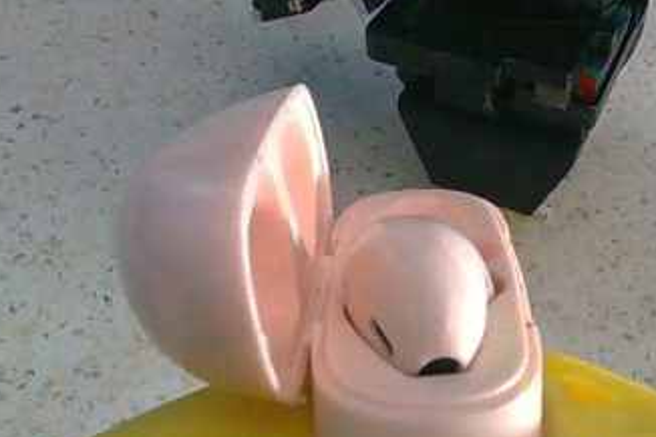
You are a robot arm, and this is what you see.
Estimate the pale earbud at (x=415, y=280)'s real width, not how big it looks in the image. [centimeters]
1.3 centimeters
